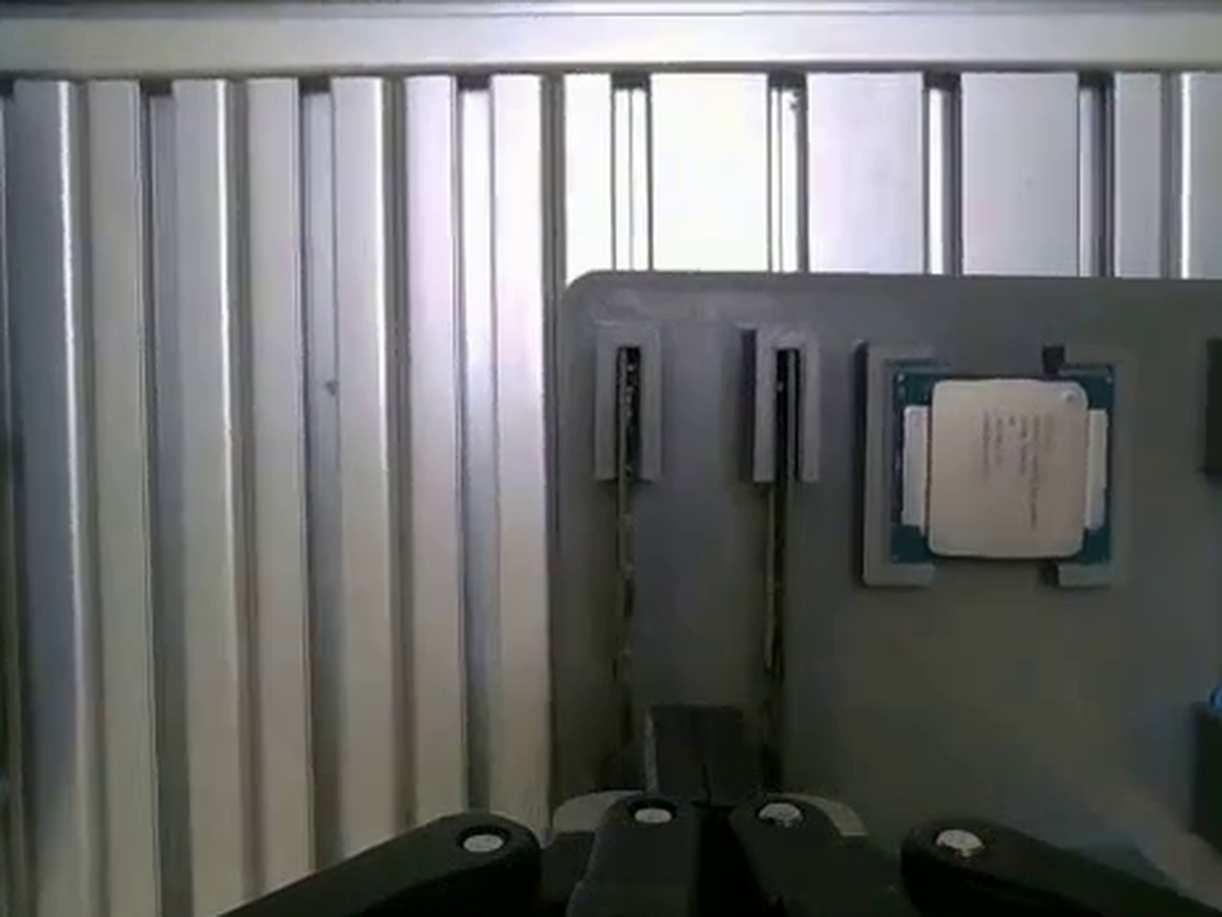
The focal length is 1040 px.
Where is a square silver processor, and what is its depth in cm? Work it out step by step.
Pixel: (1004, 472)
Edges: (904, 469), (1104, 469)
Size in pixels = 1104 - 904 = 200 px
Physical size ≈ 4.8 cm
Depth = focal length · physical size / size in pixels = 1040 · 4.8 / 200 = 25.0 cm
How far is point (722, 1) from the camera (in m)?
0.264
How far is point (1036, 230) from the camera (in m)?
0.263
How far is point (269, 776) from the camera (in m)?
0.266
